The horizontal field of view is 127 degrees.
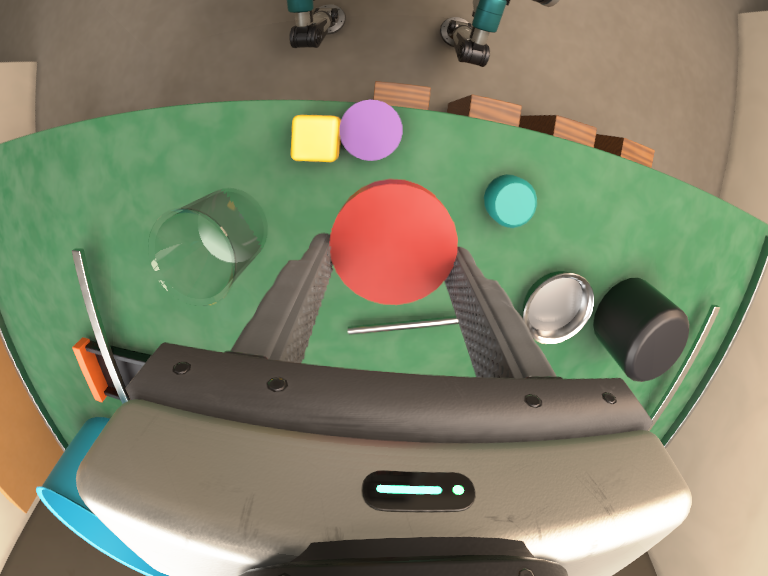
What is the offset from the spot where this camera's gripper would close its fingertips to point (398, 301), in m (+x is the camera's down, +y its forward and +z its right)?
(0.026, -0.006, 0.004)

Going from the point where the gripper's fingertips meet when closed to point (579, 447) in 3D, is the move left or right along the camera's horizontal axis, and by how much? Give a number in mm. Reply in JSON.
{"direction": "right", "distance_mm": 37}

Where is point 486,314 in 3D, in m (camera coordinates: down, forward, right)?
(0.010, 0.132, 0.040)

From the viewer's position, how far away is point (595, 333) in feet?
1.37

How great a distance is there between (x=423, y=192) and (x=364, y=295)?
6.7 cm

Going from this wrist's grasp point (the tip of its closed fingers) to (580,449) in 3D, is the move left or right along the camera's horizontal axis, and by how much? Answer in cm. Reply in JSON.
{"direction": "right", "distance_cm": 3.7}

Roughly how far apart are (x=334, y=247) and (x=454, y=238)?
0.214 feet

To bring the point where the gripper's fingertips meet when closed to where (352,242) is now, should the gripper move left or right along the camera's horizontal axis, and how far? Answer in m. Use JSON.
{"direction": "left", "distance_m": 0.021}

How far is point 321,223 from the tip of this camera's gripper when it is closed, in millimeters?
179

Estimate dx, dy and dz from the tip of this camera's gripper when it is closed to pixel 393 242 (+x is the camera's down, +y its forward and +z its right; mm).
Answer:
(-7, -22, 1)

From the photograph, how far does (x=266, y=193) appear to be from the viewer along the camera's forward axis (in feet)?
1.14

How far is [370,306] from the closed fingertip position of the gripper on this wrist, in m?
0.21

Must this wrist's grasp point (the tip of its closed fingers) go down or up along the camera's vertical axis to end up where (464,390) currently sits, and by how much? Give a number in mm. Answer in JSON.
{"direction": "down", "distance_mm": 41}

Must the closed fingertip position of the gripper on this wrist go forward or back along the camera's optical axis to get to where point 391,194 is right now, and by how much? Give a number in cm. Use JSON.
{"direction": "back", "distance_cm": 3.4}

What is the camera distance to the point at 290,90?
0.91m

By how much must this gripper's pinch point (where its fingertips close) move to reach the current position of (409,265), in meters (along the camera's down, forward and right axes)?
(0.005, -0.016, 0.010)

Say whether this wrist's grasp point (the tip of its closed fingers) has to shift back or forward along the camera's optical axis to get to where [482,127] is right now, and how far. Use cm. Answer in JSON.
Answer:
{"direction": "forward", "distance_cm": 10.9}

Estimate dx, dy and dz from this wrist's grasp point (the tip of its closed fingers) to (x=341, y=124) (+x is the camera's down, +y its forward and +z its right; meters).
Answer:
(-0.137, 0.096, -0.044)

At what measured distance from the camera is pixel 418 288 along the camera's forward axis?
0.20m

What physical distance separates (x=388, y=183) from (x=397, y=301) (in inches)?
2.67
